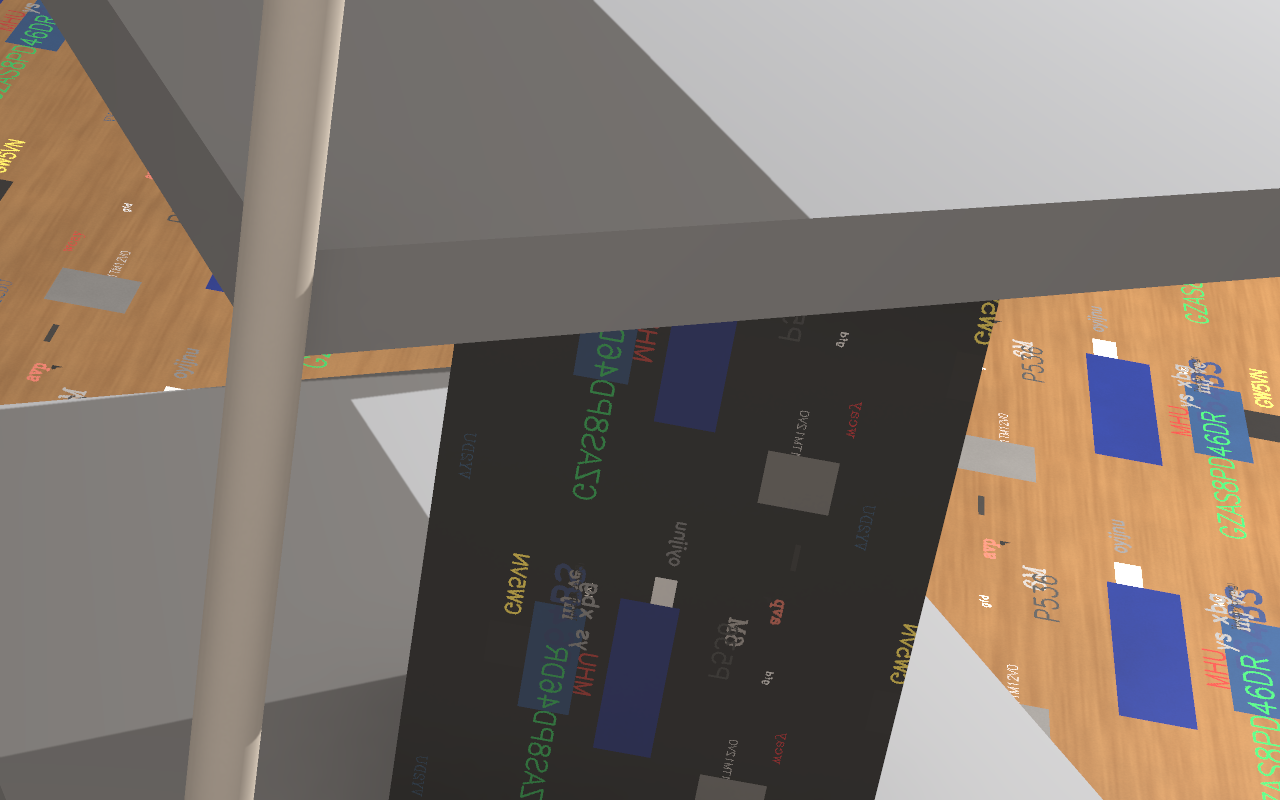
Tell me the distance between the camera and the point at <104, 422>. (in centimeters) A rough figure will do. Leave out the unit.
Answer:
70
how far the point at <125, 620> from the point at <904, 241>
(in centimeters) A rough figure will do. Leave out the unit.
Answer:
26
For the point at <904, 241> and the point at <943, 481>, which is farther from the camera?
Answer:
point at <943, 481>
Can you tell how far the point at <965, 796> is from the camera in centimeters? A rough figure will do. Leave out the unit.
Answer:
62
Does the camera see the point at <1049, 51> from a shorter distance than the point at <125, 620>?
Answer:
yes
